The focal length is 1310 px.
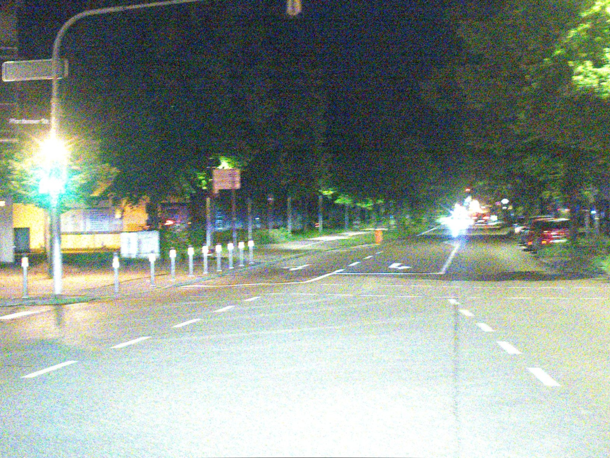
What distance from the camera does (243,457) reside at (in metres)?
8.51

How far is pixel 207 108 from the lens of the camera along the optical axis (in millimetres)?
56252

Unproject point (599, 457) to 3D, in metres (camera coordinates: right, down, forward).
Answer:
(1.91, 1.47, 8.49)

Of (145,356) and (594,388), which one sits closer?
(594,388)

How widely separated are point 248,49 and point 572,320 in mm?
35319

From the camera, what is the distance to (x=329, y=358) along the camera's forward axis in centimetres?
1482

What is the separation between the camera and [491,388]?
12106mm

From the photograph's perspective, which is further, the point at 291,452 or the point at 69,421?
the point at 69,421

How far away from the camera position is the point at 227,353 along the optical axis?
1526 centimetres

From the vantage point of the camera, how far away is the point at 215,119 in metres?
55.7

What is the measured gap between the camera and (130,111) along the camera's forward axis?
52518 millimetres

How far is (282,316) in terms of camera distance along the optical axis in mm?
20974

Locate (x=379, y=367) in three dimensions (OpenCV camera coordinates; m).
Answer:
(0.79, 1.45, 13.78)

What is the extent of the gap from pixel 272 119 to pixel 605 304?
35489 mm

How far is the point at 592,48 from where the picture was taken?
31.9m

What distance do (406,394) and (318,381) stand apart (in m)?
1.20

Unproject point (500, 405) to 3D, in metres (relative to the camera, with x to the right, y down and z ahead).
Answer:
(1.64, 1.47, 10.98)

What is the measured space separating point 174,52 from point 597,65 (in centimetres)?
2354

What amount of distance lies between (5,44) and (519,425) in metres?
40.4

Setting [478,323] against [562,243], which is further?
[562,243]

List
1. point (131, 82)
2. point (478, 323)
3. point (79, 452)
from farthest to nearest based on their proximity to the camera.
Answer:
point (131, 82)
point (478, 323)
point (79, 452)

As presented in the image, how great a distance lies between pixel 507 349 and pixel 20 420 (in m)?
7.62

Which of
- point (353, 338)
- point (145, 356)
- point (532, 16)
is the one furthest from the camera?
point (532, 16)
